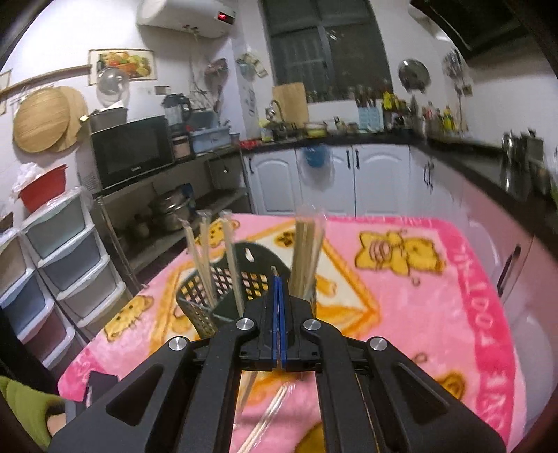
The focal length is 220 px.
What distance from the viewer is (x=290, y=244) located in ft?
1.813

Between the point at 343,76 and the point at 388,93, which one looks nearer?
the point at 388,93

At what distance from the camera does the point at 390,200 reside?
4.548 feet

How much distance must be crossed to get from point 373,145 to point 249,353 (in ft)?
4.891

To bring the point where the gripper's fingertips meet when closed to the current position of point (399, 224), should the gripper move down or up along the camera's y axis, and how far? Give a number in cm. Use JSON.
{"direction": "up", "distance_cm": 4.9}

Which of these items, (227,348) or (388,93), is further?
(388,93)

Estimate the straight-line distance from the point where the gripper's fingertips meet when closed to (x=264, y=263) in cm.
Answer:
13.7

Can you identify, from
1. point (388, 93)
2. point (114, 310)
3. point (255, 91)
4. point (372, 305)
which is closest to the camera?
point (372, 305)

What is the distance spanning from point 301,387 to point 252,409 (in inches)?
2.81

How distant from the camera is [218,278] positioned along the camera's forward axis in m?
0.315

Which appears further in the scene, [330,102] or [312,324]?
[330,102]

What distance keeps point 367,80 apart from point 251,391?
221.6 cm

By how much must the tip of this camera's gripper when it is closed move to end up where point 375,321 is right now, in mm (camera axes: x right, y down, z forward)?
(156, 111, 164)

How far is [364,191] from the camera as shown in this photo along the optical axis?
1437 mm

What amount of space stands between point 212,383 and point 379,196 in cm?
158.2

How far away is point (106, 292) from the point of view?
72.6cm

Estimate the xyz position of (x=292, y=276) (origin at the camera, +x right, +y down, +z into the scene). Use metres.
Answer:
(0.018, 0.056, 0.248)

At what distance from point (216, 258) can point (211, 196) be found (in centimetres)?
124.2

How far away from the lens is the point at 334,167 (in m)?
1.440

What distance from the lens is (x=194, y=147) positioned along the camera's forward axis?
123.6 centimetres

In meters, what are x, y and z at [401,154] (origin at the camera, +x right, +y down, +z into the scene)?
(0.837, -0.498, 1.205)

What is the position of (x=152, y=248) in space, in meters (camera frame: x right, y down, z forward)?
(-0.656, 0.102, 0.990)

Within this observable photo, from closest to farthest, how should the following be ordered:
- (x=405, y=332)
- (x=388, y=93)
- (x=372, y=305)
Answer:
1. (x=405, y=332)
2. (x=372, y=305)
3. (x=388, y=93)

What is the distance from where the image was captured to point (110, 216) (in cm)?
99.7

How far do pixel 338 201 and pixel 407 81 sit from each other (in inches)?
51.73

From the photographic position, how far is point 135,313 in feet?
1.259

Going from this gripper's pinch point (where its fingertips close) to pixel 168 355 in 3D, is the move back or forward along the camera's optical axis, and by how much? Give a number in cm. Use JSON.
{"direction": "back", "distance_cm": 7.1}
